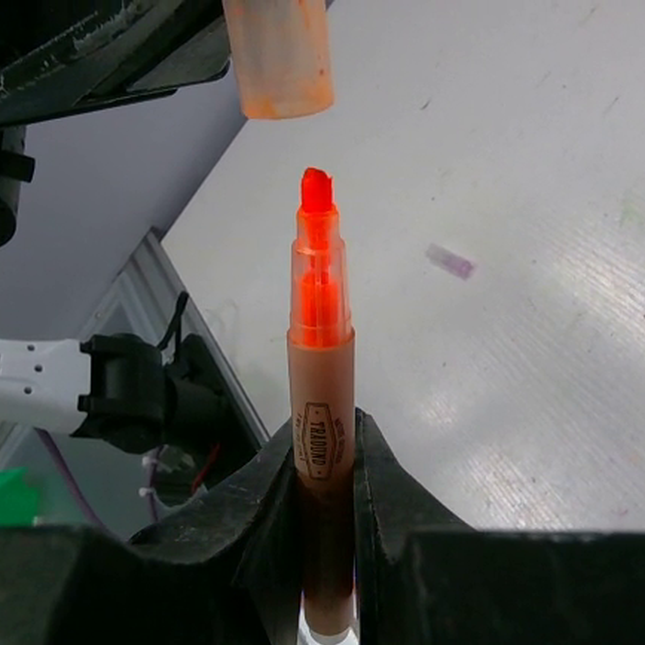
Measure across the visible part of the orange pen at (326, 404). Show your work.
Physical size ≈ 1.0 cm
Opposite edges: (292, 406), (353, 403)
Size in pixels = √((353 − 292)² + (406 − 403)²) = 61 px
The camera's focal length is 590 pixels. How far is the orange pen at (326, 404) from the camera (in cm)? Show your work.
Depth = focal length × physical size / size in pixels = 590 × 1.0 / 61 = 9.7 cm
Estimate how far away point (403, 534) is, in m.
0.077
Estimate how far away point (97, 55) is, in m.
0.088
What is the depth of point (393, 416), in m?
0.461
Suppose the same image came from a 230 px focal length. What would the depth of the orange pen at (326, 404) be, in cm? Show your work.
Depth = focal length × physical size / size in pixels = 230 × 1.0 / 61 = 3.8 cm
